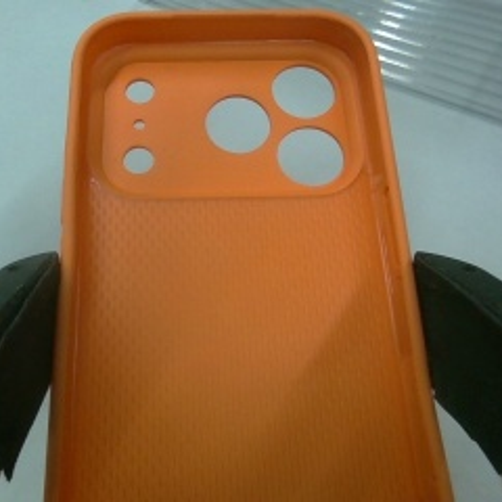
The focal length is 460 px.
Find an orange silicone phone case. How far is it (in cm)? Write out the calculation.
Location: (241, 392)
Edge pixels: (63, 256), (408, 256)
Span in the image = 408 - 63 = 345 px
Physical span ≈ 6.7 cm
Depth = focal length · physical span / span in the image = 460 · 6.7 / 345 = 8.9 cm
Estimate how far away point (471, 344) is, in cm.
7.1
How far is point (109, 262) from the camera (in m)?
0.093
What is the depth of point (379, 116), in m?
0.095
